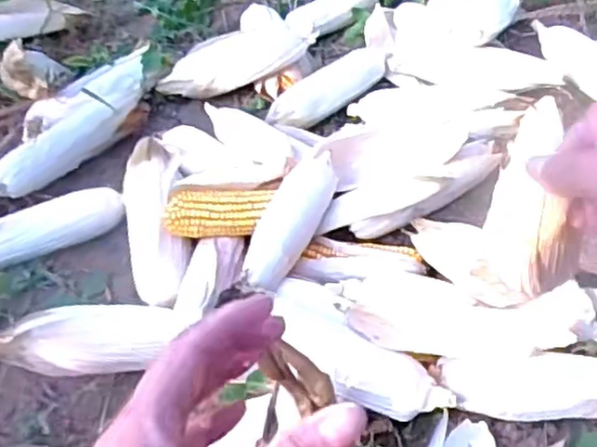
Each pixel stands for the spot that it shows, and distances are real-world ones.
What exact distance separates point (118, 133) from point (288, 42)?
0.256 m

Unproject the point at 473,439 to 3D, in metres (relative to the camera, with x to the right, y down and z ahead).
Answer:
(0.169, 0.206, 0.663)

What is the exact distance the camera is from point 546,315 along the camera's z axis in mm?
664

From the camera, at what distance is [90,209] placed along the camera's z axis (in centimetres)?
92.7

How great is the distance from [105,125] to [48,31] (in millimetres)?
282

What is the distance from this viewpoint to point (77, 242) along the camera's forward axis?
928mm

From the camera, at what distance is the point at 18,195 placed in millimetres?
962

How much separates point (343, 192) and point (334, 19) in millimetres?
339

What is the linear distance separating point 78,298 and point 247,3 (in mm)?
527

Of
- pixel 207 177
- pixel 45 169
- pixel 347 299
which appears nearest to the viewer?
pixel 347 299

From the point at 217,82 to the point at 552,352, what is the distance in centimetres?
58.9

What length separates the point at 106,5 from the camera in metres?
1.262

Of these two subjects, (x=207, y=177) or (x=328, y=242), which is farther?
(x=207, y=177)

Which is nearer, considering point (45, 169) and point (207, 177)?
point (207, 177)

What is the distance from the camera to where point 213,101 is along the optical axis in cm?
101.8

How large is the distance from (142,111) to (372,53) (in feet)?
1.085

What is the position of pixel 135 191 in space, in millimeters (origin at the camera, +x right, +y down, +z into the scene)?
(-188, -42, 894)

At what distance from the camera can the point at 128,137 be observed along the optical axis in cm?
100.3

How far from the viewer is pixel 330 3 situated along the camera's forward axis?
1026mm

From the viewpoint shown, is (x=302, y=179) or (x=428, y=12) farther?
(x=428, y=12)

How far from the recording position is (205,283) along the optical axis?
785 millimetres

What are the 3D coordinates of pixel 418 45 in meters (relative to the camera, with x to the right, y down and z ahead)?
(0.173, -0.258, 0.977)

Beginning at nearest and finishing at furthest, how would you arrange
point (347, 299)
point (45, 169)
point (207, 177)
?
1. point (347, 299)
2. point (207, 177)
3. point (45, 169)
